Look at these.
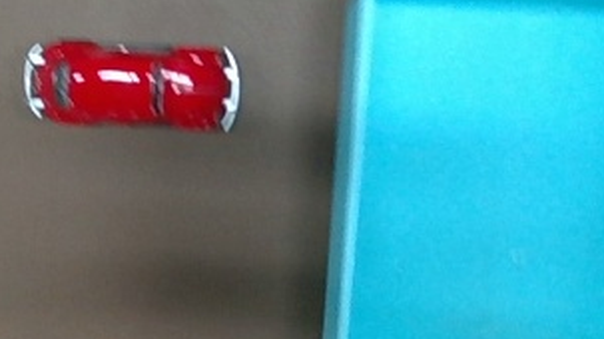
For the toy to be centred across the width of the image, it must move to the right.
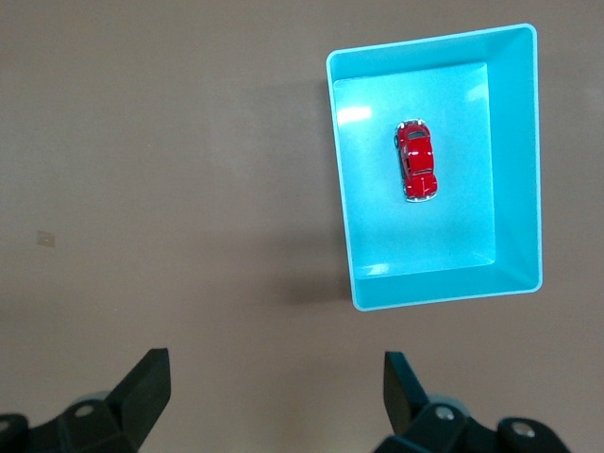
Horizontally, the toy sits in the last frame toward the right.
